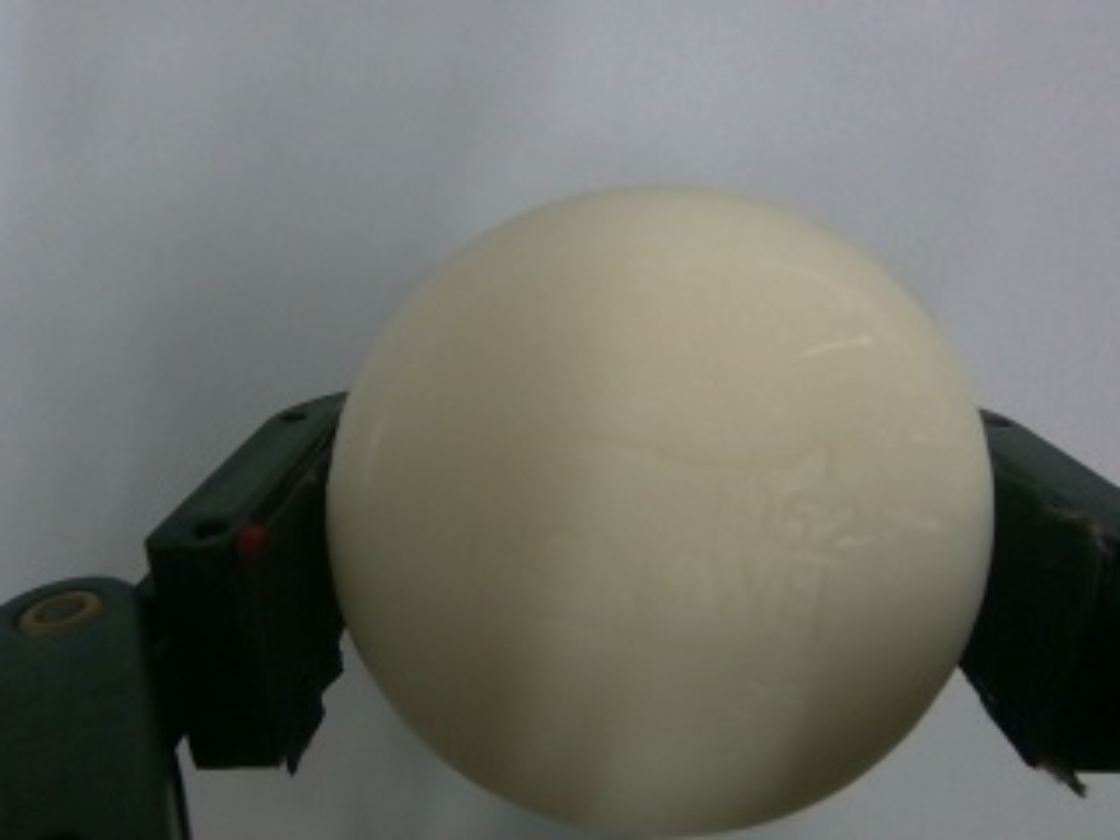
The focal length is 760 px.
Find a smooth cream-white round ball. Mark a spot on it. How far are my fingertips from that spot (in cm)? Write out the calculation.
Where the fingertips would meet: pixel (628, 470), depth: about 11.4 cm
Smooth cream-white round ball: pixel (659, 509), depth: about 6.7 cm
Ahead = object depth - fingertip depth = 6.7 - 11.4 = -4.7 cm
Right of the fingertips: about -0.1 cm
Down from the fingertips: about 0.0 cm
Distance = sqrt(ahead^2 + right^2 + down^2) = sqrt((-4.7)^2 + (-0.1)^2 + 0.0^2) = 4.7 cm
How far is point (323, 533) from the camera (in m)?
0.08
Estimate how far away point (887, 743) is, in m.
0.07
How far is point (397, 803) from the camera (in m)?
0.12
